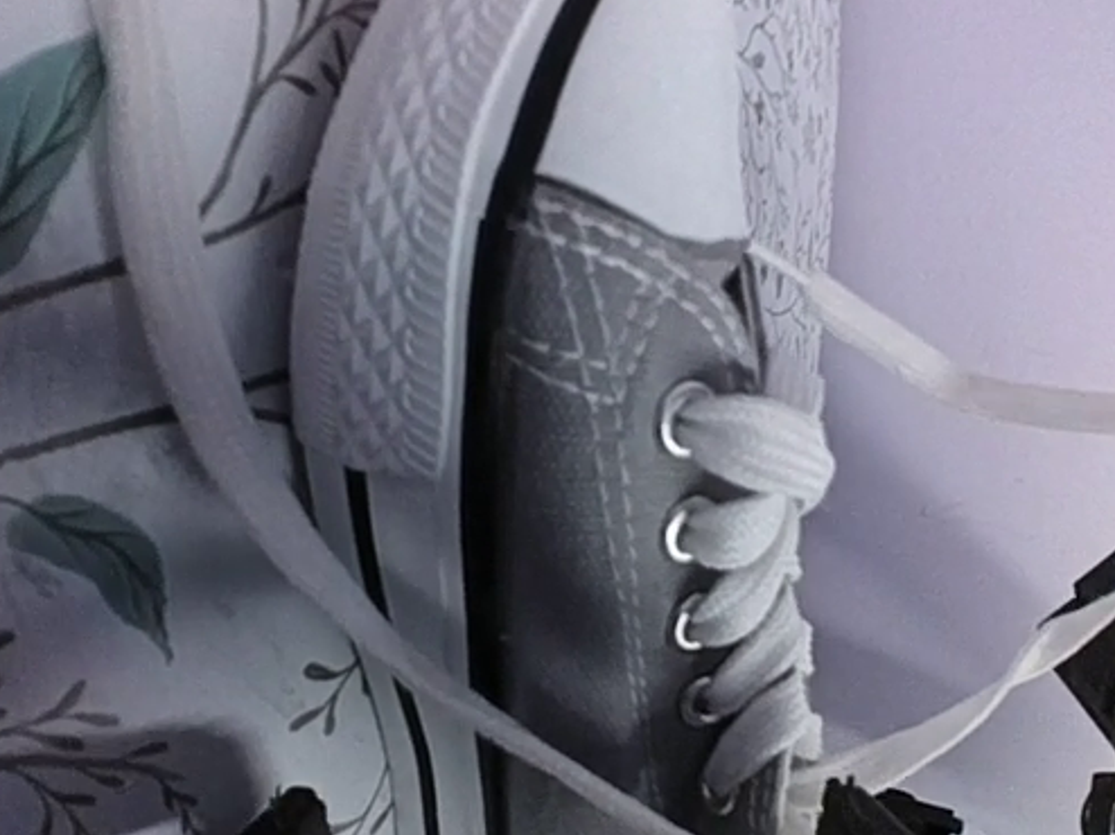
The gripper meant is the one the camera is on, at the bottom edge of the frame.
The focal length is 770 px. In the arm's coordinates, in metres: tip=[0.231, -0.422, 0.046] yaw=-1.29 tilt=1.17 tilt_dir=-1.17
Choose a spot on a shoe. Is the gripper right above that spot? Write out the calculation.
Shoe: pixel (531, 411)
Going straight down, the gripper lands at: (331, 742)
Error right in the image ≈ 0.006 m
Error up in the image ≈ 0.056 m
Image right, in the arm's axes = (cos(yaw), sin(yaw)) = (cos(-1.29), sin(-1.29)) = (0.277, -0.961)
Image up, in the arm's axes = (-sin(yaw), cos(yaw)) = (0.961, 0.277)
Move = error right × image right + error up × image up = 0.006 × (0.277, -0.961) + 0.056 × (0.961, 0.277) = (0.055, 0.010) m
Target = tip + move = (0.231, -0.422) + (0.055, 0.010) = (0.286, -0.412) m
Length of the move = √(0.055² + 0.010²) = 0.056 m
Lined up (within 0.02 m)? 0.056 ≥ 0.02, so no
